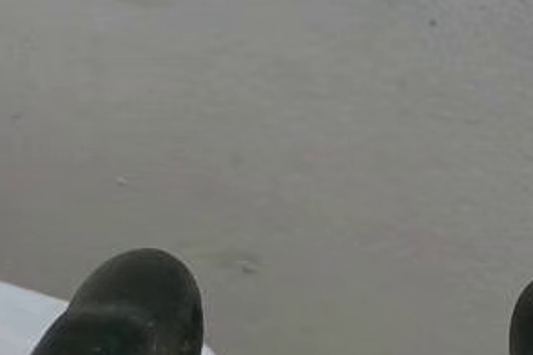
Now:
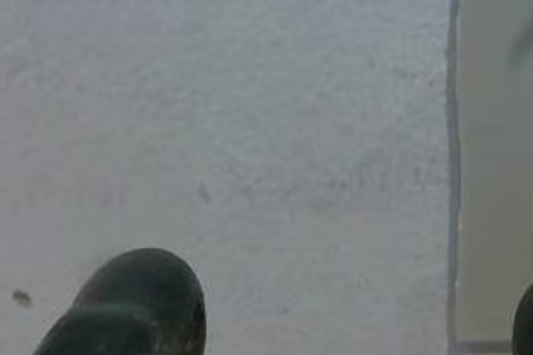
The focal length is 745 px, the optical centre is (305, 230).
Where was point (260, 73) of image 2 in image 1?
out of view
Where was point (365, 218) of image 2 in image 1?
out of view
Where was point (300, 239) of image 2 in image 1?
out of view
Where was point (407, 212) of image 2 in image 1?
out of view
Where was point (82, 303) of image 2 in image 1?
on the gripper
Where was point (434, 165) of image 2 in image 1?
out of view
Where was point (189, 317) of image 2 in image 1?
on the gripper
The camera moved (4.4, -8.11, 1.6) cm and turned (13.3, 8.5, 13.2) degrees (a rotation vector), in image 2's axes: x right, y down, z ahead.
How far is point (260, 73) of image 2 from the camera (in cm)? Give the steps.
In image 1: out of view, so can't triangulate
Estimated depth ≈ 28.5 cm
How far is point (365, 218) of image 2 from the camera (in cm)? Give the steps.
In image 1: out of view, so can't triangulate
Estimated depth ≈ 29.9 cm
